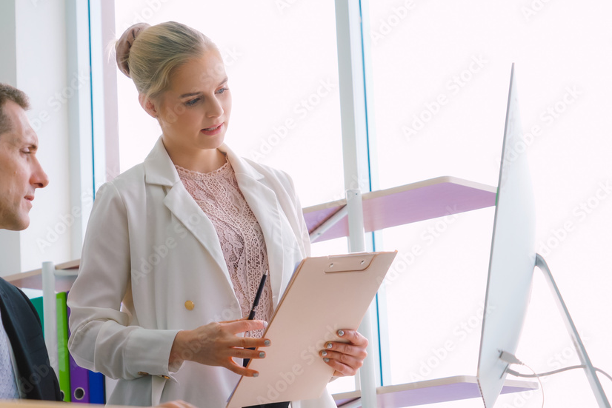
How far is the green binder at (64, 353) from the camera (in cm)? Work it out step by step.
Edge pixels: (61, 292), (65, 401)
Physical size ≈ 20.6 cm
Apparent size = √((65 - 61)² + (401 - 292)²) = 109 px
Focal length ≈ 1840 px
Depth = focal length · physical size / apparent size = 1840 · 20.6 / 109 = 347.7 cm
